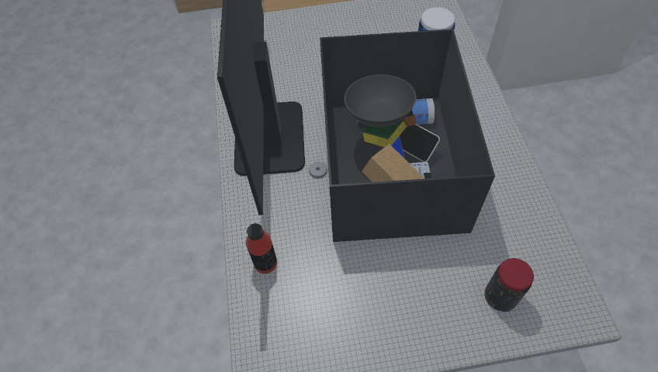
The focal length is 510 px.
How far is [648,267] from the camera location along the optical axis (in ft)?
6.222

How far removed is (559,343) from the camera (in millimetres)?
966

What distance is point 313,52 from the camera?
56.22 inches

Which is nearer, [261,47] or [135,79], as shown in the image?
[261,47]

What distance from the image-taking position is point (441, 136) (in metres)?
1.245

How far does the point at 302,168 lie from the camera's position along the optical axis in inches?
47.53

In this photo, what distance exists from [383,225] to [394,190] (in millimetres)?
133

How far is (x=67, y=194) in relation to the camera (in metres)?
2.172

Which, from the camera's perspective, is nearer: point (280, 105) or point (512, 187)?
point (512, 187)

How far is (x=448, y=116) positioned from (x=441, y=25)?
0.232m

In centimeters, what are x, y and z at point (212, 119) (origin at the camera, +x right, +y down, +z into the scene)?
(-54.6, -31.0, 237.3)

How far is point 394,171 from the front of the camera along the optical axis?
1.039 metres

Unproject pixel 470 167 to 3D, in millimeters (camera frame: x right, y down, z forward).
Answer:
(294, -40, 1055)

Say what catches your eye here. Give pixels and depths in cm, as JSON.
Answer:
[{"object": "gear", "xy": [320, 167], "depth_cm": 119.7}, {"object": "bottle", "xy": [261, 249], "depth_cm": 97.7}, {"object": "bowl", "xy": [380, 100], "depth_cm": 114.7}, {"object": "jar", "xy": [509, 284], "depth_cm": 91.0}]

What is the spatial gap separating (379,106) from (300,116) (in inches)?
9.41

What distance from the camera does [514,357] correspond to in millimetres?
956

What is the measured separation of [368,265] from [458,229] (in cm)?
20.8

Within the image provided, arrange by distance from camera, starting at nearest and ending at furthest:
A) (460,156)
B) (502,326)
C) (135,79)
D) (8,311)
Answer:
(502,326), (460,156), (8,311), (135,79)
